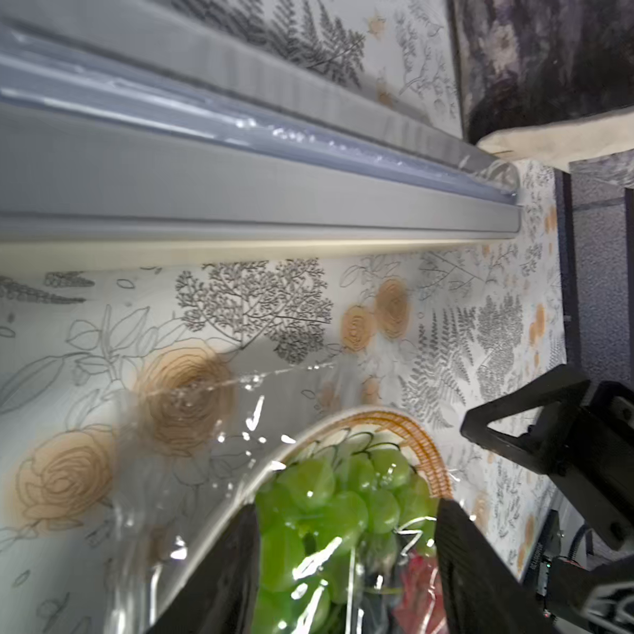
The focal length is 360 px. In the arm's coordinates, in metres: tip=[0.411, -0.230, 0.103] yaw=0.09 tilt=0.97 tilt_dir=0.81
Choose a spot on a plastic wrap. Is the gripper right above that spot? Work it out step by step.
Plastic wrap: at (327, 522)
Going straight down, the gripper lands at: (204, 459)
Gap right in the picture ≈ 0.032 m
Gap up in the picture ≈ -0.023 m
Picture right, in the arm's axes = (cos(yaw), sin(yaw)) = (cos(0.09), sin(0.09)) = (0.996, 0.090)
Picture up, in the arm's axes = (-sin(yaw), cos(yaw)) = (-0.090, 0.996)
Move = gap right · picture right + gap up · picture up = 0.032 · (0.996, 0.090) + (-0.023) · (-0.090, 0.996) = (0.034, -0.020) m
New position = tip + move = (0.411, -0.230) + (0.034, -0.020) = (0.445, -0.250) m
Distance to move = √(0.034² + (-0.020)²) = 0.039 m
Lined up (within 0.02 m)? 0.039 ≥ 0.02, so no
